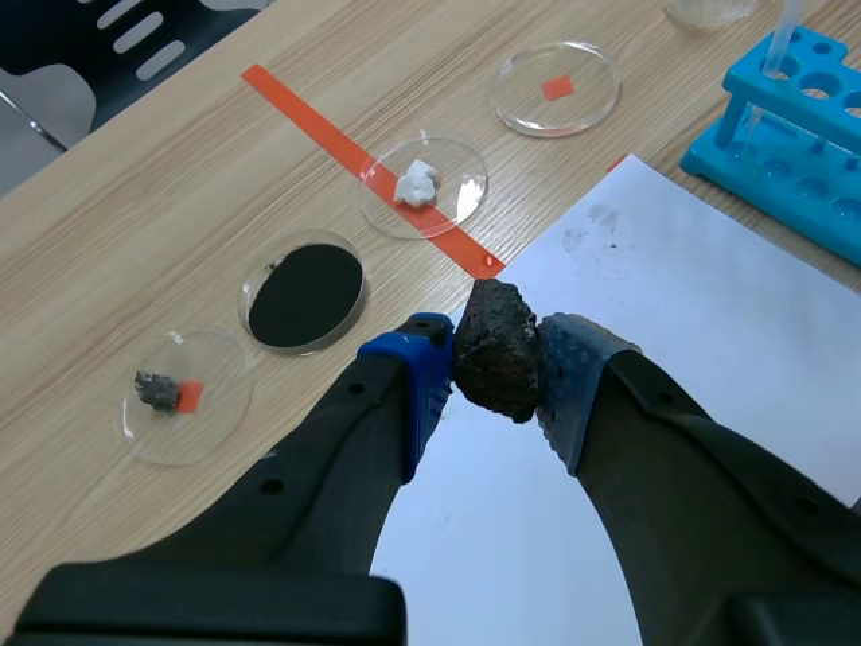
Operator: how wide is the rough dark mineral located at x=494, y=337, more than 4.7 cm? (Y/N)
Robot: N.
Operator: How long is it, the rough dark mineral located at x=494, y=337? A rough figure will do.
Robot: 4 cm.
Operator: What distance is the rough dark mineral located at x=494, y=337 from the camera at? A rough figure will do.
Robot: 13 cm.
